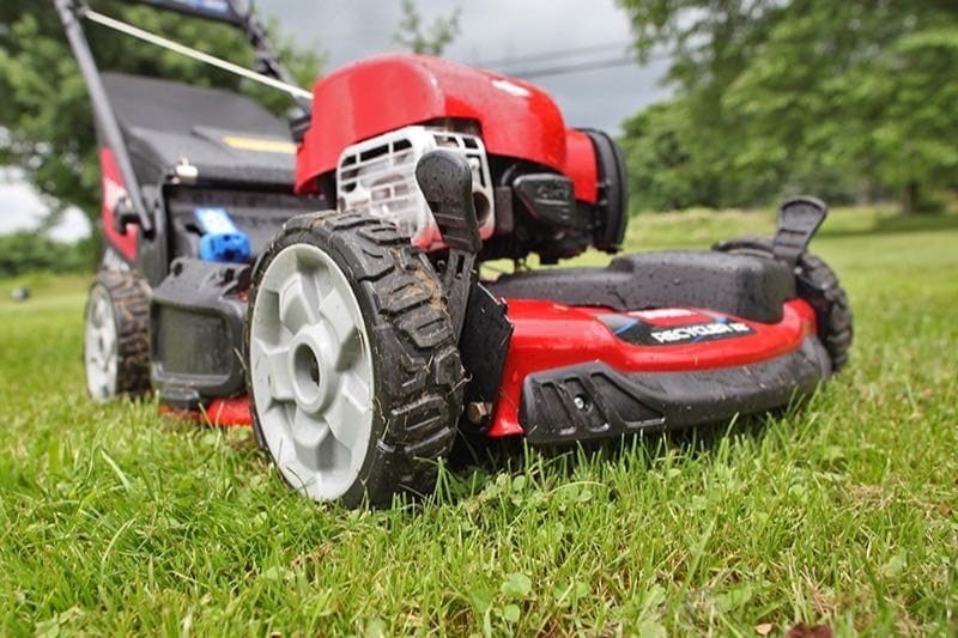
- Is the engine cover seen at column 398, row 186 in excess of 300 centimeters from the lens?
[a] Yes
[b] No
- [b] No
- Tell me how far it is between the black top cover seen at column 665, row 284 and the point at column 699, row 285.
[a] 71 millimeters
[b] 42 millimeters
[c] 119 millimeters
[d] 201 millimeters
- [b] 42 millimeters
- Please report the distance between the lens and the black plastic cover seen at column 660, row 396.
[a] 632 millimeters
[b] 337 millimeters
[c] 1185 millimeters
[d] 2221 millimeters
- [c] 1185 millimeters
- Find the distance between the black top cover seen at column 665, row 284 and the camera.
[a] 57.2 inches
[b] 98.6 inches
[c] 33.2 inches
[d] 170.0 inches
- [a] 57.2 inches
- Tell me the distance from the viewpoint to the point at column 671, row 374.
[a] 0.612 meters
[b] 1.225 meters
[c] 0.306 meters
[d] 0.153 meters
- [b] 1.225 meters
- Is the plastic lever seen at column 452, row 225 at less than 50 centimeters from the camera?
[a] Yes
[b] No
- [b] No
